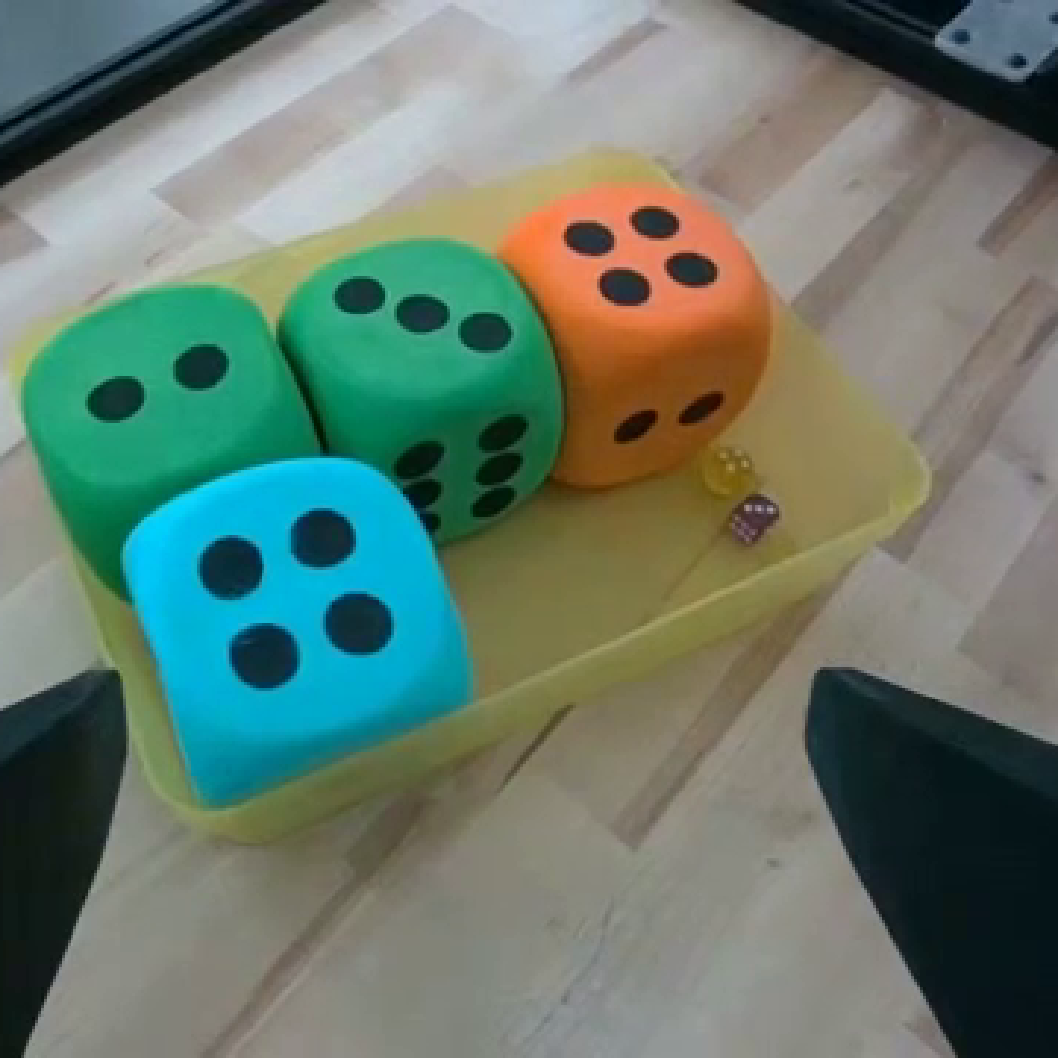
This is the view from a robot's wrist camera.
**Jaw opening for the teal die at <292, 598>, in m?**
0.076 meters

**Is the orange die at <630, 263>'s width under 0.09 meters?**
yes

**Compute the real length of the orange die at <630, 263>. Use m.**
0.102 meters

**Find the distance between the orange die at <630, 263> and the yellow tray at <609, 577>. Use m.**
0.110 meters

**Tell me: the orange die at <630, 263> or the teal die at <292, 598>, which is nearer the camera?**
the teal die

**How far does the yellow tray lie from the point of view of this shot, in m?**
0.347 meters

